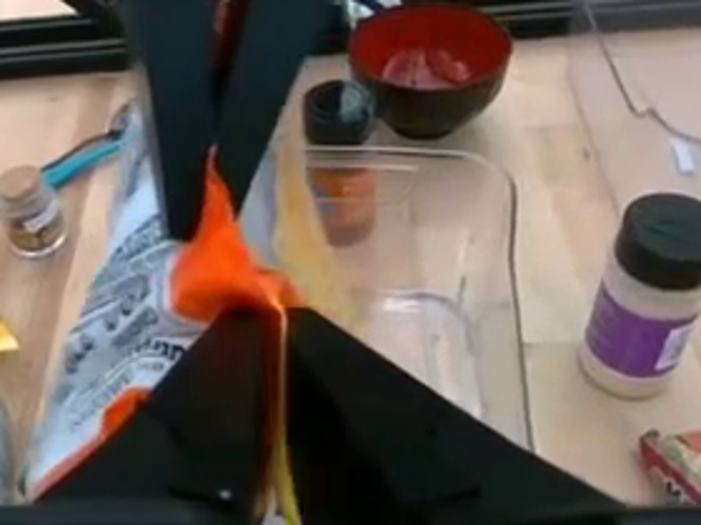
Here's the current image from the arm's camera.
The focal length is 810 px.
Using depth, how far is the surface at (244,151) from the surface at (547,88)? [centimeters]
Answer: 58.4
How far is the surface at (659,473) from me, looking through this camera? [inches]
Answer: 16.9
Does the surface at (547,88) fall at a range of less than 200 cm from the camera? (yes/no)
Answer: yes
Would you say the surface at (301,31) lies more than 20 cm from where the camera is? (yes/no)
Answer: no
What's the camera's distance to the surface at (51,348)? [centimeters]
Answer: 49.2
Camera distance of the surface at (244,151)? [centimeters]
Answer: 11.3
